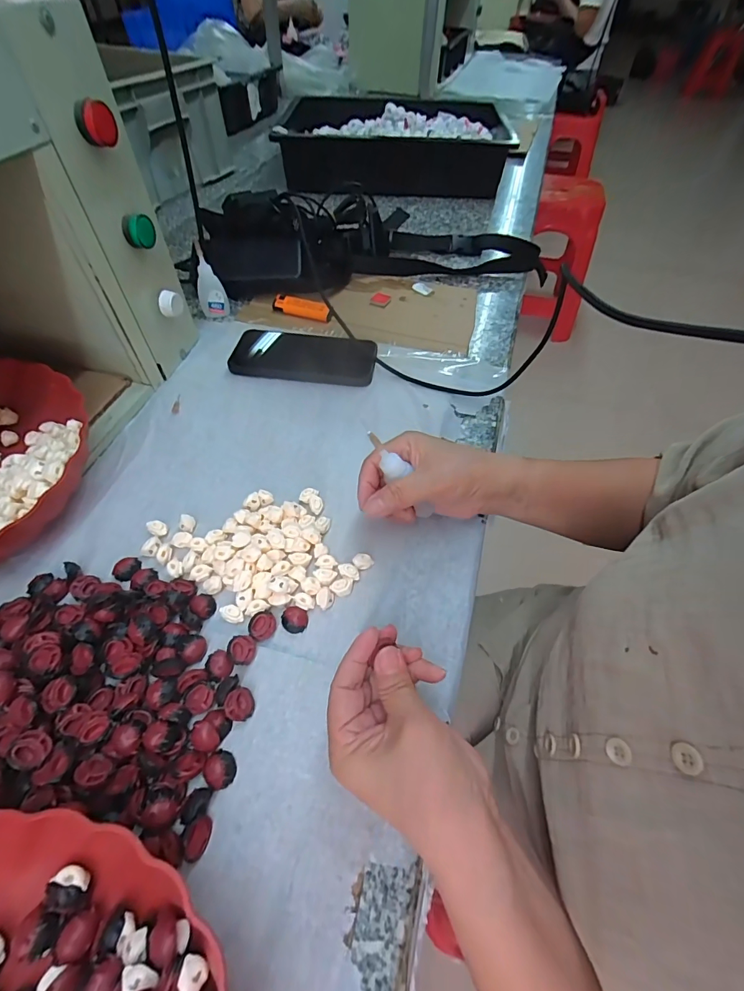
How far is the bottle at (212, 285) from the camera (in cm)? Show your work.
Edges: (196, 243), (224, 317)
Actual size parallel to the image plane ≈ 10.3 cm
Size in pixels = √((224 − 196)² + (317 − 243)²) = 79 px
Focal length ≈ 420 px
Distance = focal length × actual size ÷ size in pixels = 420 × 10.3 ÷ 79 = 54.8 cm
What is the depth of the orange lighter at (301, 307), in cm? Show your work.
Edges: (273, 303), (329, 313)
Actual size parallel to the image plane ≈ 7.6 cm
Size in pixels = √((329 − 273)² + (313 − 303)²) = 57 px
Distance = focal length × actual size ÷ size in pixels = 420 × 7.6 ÷ 57 = 56.0 cm
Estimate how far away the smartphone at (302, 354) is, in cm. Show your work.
Edges: (231, 352), (375, 367)
Actual size parallel to the image plane ≈ 16.9 cm
Size in pixels = √((375 − 231)² + (367 − 352)²) = 145 px
Distance = focal length × actual size ÷ size in pixels = 420 × 16.9 ÷ 145 = 49.0 cm
